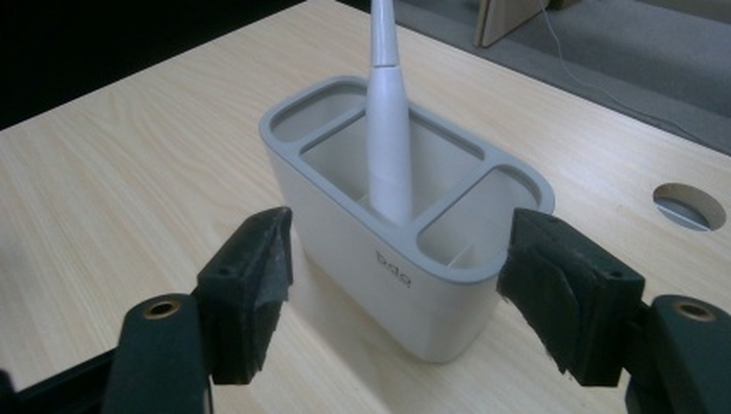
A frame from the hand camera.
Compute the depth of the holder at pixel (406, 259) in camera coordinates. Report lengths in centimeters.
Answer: 14.7 cm.
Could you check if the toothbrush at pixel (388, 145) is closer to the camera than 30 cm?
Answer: yes
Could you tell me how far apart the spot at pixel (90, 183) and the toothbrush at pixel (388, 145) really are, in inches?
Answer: Roughly 11.5 in.
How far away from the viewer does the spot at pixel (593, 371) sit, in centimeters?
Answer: It's roughly 7.1 cm from the lens.
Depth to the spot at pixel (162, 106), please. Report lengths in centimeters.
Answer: I'd estimate 40.4 cm.
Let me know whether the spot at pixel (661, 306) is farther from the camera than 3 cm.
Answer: yes
